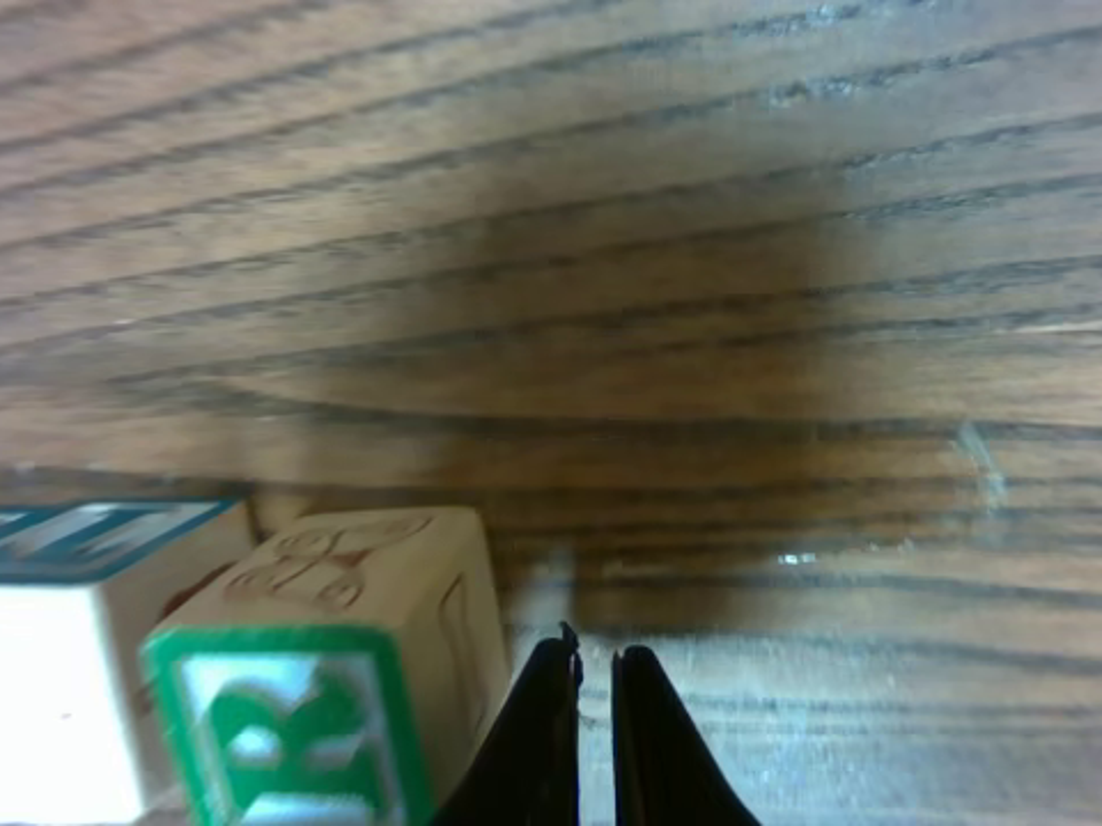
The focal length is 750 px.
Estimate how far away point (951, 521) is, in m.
0.097
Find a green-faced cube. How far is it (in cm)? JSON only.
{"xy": [329, 664], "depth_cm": 7.7}
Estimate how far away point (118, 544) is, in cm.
9.3
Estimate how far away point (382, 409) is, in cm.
10.3
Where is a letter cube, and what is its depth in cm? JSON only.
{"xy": [33, 588], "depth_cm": 8.2}
